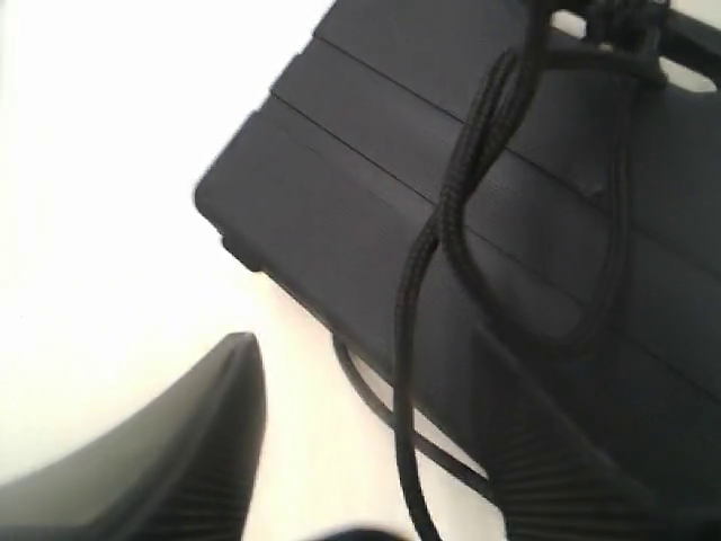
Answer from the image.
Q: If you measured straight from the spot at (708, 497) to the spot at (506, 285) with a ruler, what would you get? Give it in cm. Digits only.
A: 9.8
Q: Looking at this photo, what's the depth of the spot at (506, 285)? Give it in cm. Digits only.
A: 22.9
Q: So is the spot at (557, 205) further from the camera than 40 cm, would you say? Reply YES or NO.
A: NO
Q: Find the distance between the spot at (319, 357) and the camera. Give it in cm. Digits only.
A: 31.3
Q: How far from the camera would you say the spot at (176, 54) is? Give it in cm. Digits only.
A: 41.4
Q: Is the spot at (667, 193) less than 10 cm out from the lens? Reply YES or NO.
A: NO
